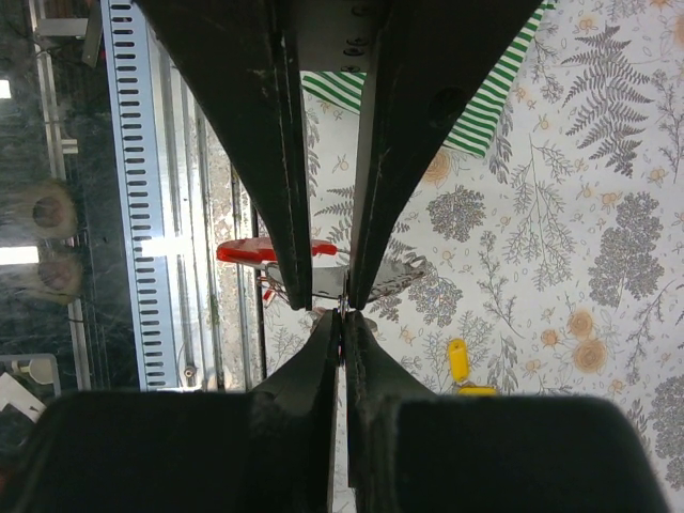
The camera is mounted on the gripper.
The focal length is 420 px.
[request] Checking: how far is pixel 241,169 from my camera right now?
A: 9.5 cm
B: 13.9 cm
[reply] A: 9.5 cm
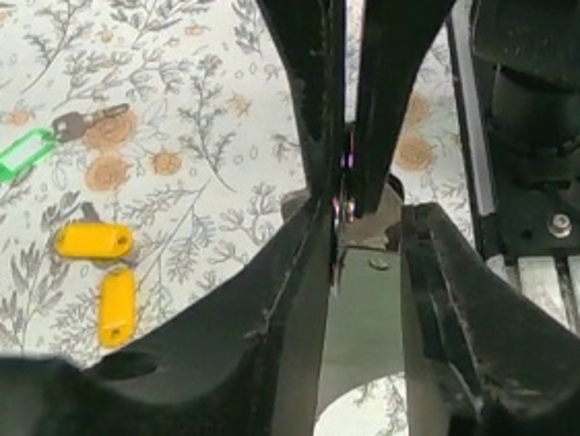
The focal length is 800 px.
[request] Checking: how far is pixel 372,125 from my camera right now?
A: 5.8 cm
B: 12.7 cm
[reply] B: 12.7 cm
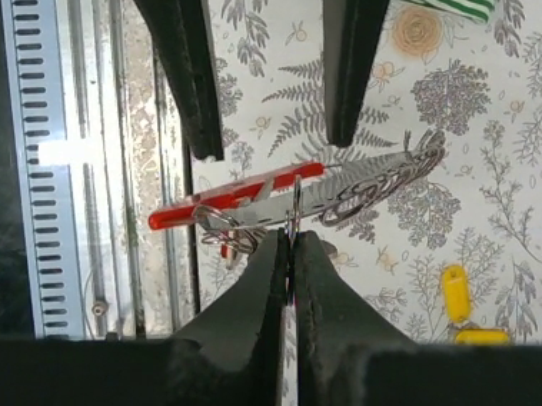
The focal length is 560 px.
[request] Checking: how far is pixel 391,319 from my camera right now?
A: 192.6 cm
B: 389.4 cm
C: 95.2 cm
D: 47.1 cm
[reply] D: 47.1 cm
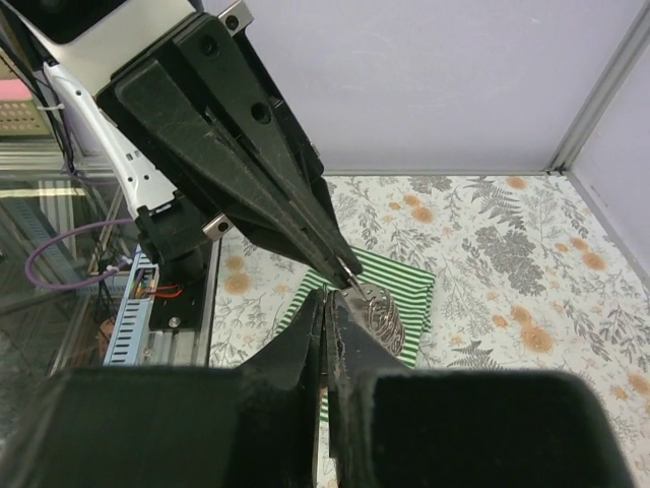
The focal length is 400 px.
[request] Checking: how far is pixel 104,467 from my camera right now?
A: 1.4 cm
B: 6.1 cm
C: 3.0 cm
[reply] C: 3.0 cm
